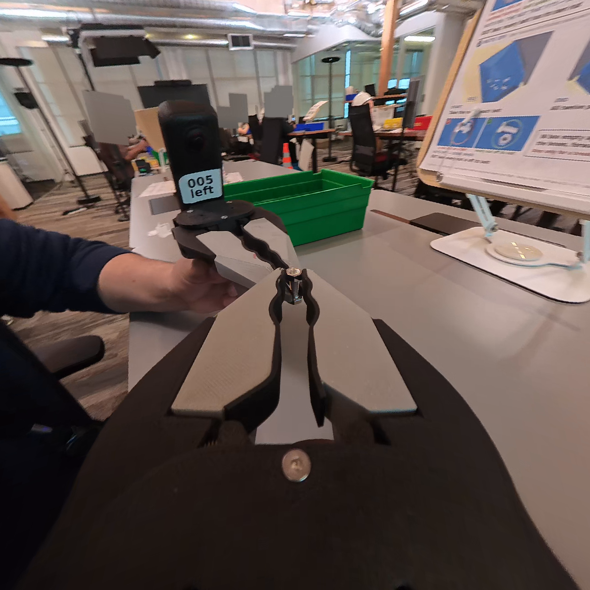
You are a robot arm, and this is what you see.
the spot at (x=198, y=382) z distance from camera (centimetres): 7
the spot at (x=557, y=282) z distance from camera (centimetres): 35
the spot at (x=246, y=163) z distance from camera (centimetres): 156
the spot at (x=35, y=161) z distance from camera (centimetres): 494
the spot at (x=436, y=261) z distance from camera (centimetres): 43
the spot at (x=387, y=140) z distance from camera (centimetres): 298
